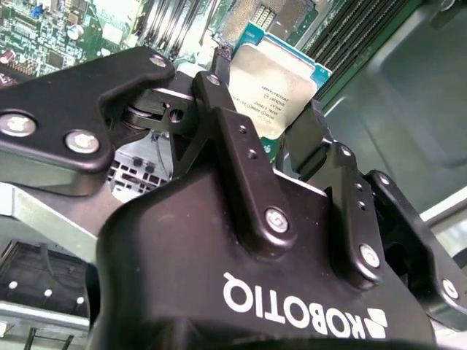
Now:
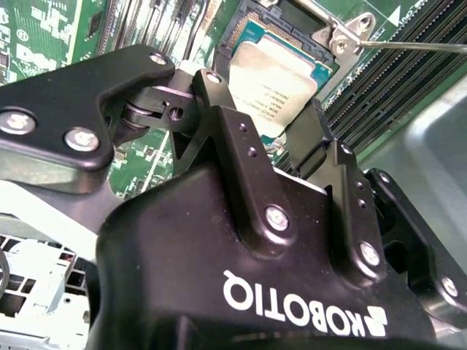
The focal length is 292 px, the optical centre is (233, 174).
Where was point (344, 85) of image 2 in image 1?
[322, 27]
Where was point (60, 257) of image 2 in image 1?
hidden
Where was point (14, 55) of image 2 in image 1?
[91, 2]
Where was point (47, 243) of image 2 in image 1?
hidden
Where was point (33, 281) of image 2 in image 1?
hidden
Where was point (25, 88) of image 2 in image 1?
on the gripper
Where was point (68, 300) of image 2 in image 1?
[119, 190]
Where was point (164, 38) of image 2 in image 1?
out of view
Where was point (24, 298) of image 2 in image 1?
hidden
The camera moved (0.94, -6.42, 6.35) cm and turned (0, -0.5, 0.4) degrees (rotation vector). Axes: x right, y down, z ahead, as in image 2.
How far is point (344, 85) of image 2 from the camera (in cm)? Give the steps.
Match in image 1: (322, 27)
Lens distortion: small
With the camera's turn undone = (322, 27) rotated by (0, 0.5, -0.4) degrees = (324, 26)
Shift in y = 26 - 85 = -59 px
Pixels from centre = 26 - 174 = -148 px
Depth = (focal length * move down - pixels from centre * move ahead) / shift = (292 * (-6.42) - (-148) * 6.35) / (-59) = (-1874.64 - (-939.8)) / (-59) = -934.84 / (-59) = 15.8 cm
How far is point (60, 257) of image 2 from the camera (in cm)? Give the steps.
Match in image 1: hidden, so can't triangulate
Depth: about 23.8 cm
